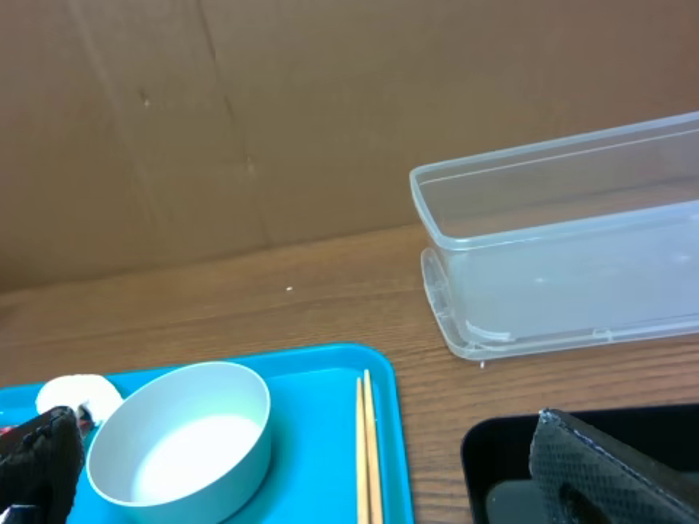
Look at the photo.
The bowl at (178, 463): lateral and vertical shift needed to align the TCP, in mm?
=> left: 91 and down: 200
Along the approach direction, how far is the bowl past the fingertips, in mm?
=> 173
